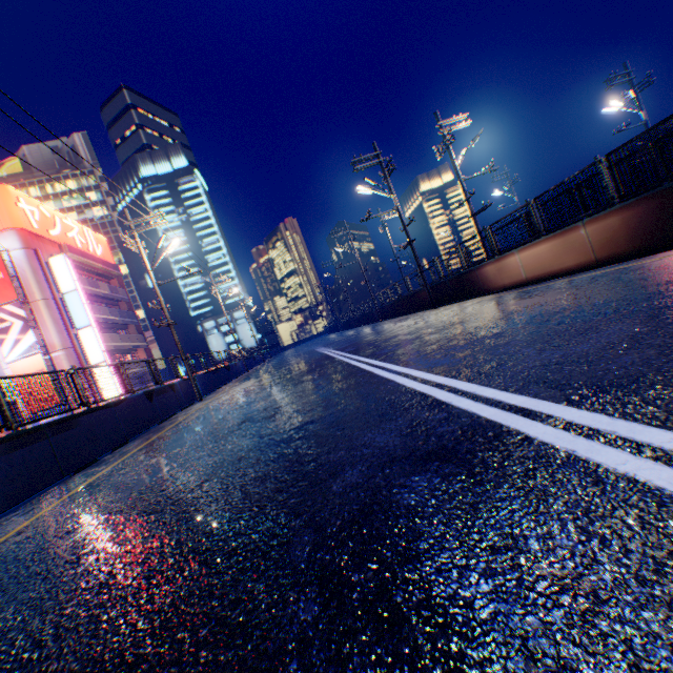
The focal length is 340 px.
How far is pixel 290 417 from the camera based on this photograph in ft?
16.6

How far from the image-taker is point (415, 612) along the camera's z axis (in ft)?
3.85

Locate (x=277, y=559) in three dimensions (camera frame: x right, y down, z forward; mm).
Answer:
(-311, 1171, 1764)

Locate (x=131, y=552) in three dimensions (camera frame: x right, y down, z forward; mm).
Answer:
(-1529, 1616, 2516)

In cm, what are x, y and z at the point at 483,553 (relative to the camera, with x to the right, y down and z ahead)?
(57, 85, 131)

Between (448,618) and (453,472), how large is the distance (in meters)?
0.91

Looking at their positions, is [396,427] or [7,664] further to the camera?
[396,427]

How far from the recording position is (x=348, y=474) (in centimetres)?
243

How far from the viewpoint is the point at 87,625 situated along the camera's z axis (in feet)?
5.99

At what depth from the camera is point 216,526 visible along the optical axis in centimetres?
242

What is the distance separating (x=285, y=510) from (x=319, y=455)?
803 mm

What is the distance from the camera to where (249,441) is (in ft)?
15.0

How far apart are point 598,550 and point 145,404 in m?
13.8

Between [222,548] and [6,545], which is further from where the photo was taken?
[6,545]

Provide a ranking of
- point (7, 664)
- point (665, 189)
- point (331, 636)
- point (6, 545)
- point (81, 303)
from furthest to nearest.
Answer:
point (81, 303) → point (665, 189) → point (6, 545) → point (7, 664) → point (331, 636)

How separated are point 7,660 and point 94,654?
672 millimetres

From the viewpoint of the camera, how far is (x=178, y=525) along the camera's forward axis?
269cm

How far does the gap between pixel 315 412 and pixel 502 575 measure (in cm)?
369

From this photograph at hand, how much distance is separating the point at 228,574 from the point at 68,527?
10.7ft

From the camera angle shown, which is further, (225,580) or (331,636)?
(225,580)

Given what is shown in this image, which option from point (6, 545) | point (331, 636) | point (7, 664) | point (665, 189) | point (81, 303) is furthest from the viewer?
point (81, 303)

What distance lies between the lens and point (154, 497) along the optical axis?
12.0 feet

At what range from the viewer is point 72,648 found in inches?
66.3
